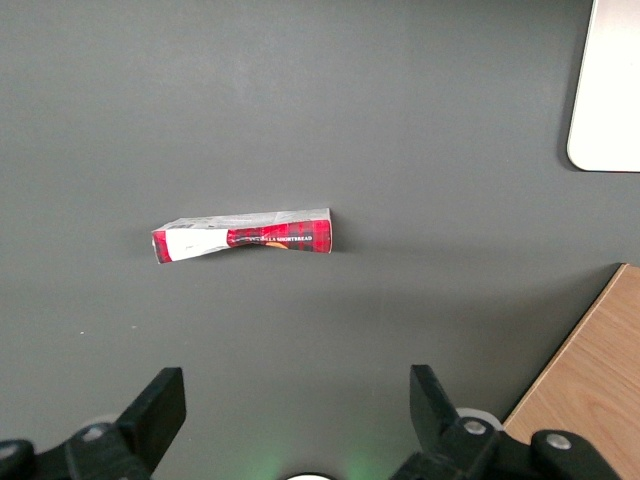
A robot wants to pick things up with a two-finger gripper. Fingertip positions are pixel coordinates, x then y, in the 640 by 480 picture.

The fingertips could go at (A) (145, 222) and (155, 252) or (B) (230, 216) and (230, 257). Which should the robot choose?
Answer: B

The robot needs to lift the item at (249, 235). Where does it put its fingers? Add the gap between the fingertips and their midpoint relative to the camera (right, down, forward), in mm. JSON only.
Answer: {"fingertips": [[241, 217], [245, 248]], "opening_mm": 40, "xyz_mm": [-97, -15, 474]}

